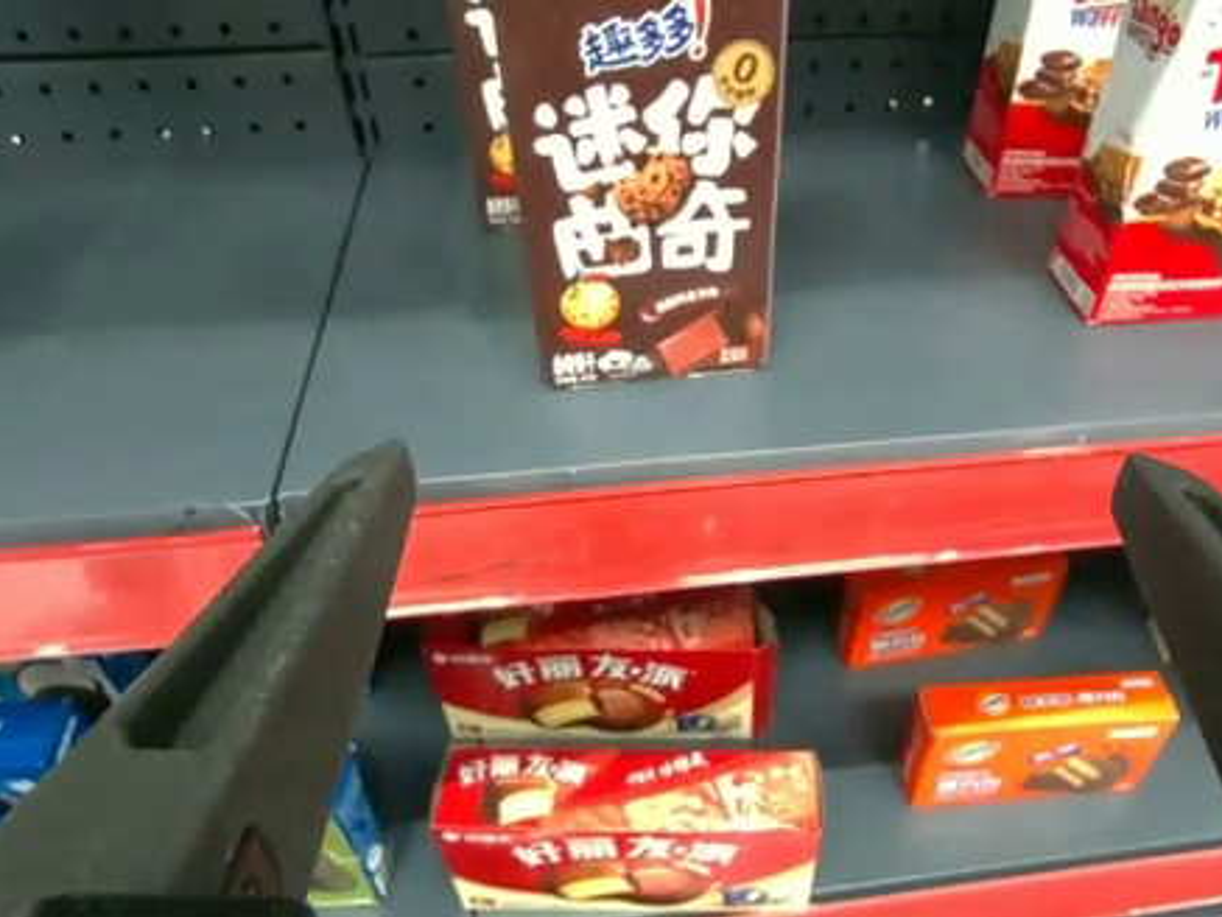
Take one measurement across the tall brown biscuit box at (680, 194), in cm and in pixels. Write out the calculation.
Real size ≈ 9.0 cm
Edges: (518, 194), (775, 194)
Apparent size = 775 - 518 = 257 px
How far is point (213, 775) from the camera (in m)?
0.07
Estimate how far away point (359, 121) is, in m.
0.51
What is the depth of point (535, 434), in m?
0.34
